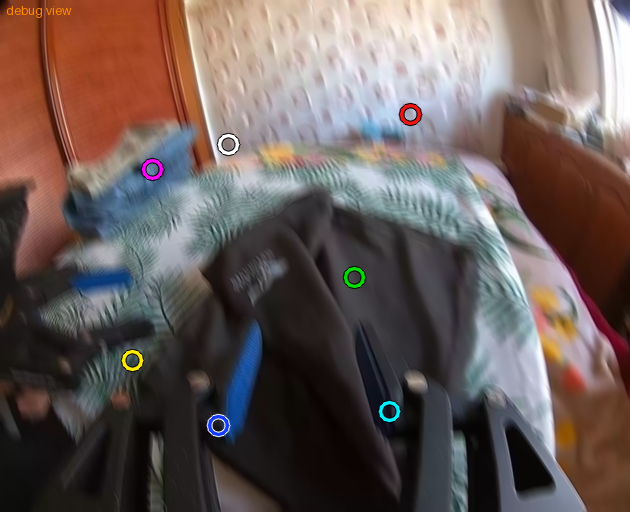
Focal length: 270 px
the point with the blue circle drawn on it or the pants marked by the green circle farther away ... pants marked by the green circle
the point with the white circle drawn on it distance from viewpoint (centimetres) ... 213.4
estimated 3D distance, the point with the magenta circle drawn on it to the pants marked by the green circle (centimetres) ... 37.3
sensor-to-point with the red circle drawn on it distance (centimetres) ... 168.2
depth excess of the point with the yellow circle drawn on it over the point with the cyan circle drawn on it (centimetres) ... 9.1
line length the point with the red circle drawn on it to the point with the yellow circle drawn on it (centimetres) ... 201.5
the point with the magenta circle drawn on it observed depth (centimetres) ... 38.0
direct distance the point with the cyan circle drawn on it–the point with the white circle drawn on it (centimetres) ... 240.1
